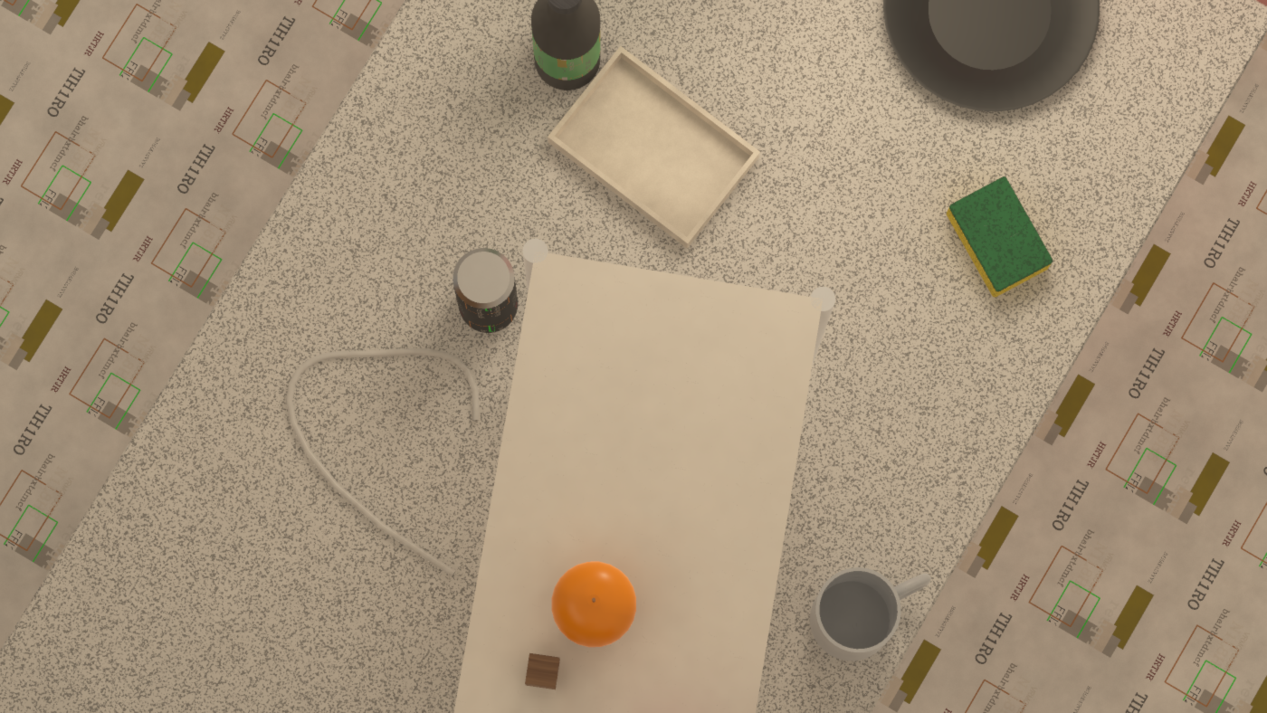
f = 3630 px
So how far away from us is the surface at (602,175) in this picture? In feet, please. -> 10.6 feet.
So how far away from us is the mug @ (859,612) in this picture? In feet, please. -> 10.5 feet.
So how far away from us is the tray @ (653,147) in this picture? In feet, please. -> 10.7 feet.
So how far away from us is the cube @ (542,670) in this picture? In feet, please. -> 8.7 feet.
So how far away from us is the surface at (604,363) in this picture? In feet, please. -> 8.9 feet.
